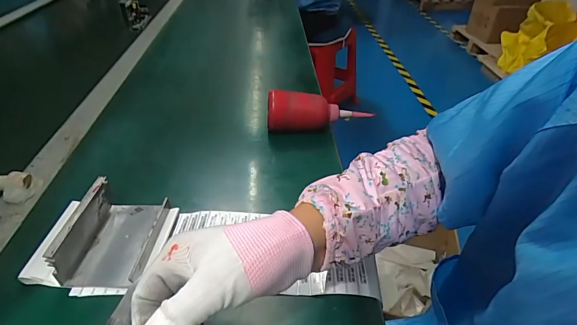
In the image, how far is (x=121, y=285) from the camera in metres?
0.346

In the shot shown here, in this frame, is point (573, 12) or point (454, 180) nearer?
point (454, 180)

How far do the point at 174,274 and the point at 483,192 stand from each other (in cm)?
24.6

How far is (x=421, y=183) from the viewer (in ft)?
1.035

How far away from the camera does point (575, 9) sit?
2053 mm

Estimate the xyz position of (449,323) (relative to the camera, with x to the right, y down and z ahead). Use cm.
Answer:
(18.3, 18.2, 39.3)

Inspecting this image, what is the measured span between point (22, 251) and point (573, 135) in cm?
50.6

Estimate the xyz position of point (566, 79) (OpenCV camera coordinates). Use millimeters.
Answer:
(165, -50, 206)

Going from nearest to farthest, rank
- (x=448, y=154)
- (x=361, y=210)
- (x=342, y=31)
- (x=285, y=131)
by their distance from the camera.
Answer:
(x=361, y=210), (x=448, y=154), (x=285, y=131), (x=342, y=31)

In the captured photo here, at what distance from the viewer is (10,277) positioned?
0.357 m

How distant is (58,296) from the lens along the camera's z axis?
34.1 cm

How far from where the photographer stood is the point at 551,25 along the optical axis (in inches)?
80.27

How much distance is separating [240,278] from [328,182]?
0.122m

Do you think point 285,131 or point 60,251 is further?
point 285,131

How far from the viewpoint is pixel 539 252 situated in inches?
8.86

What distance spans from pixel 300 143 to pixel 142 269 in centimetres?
29.6

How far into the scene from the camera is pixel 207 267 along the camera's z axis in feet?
0.731

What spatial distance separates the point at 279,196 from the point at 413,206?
19.6 centimetres

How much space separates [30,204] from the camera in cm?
43.3

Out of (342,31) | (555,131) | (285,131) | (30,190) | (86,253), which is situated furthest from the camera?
(342,31)

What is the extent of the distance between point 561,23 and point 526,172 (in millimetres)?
2467

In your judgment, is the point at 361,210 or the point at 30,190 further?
the point at 30,190

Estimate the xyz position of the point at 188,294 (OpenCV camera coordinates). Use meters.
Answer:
(-0.062, 0.082, 0.215)
